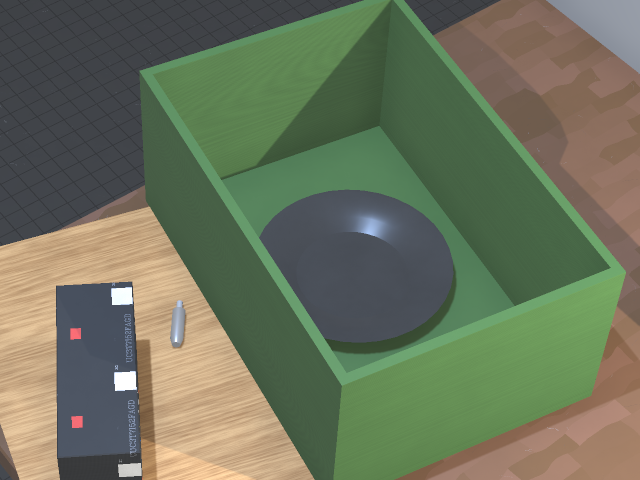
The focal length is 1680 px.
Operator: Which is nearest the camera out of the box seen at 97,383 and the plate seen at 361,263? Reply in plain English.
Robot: Comparing the box seen at 97,383 with the plate seen at 361,263, the nearer to the camera is the box.
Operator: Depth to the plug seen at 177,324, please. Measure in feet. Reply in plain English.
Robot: The range from the camera to the plug seen at 177,324 is 5 feet.
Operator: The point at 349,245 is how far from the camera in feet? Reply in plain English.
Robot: The scene depth at the point at 349,245 is 5 feet.
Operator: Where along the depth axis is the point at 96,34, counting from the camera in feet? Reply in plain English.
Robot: From the look of it, the point at 96,34 is 10 feet from the camera.
